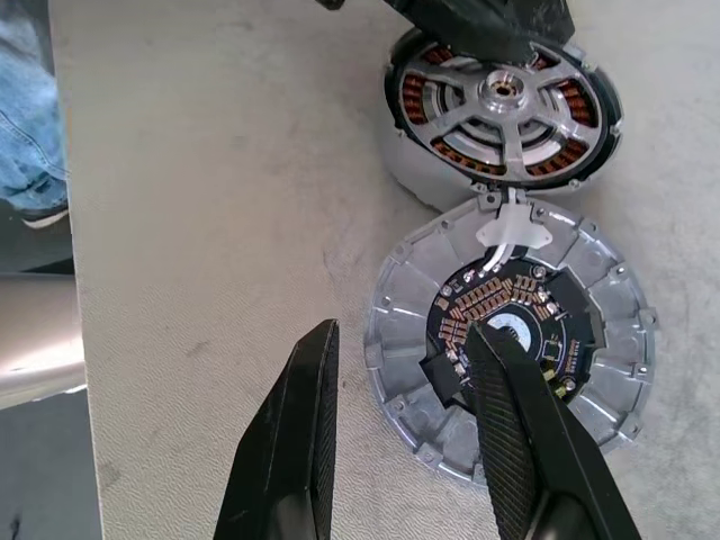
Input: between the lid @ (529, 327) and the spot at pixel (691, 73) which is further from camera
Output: spot at pixel (691, 73)
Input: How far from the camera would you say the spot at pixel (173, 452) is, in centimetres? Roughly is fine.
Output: 14
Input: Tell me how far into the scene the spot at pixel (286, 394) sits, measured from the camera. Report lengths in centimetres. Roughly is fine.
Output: 8
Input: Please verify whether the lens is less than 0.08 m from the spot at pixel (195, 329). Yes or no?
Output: No.
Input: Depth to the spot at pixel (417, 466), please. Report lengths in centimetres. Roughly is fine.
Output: 14
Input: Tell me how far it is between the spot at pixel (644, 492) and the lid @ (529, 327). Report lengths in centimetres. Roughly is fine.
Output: 6
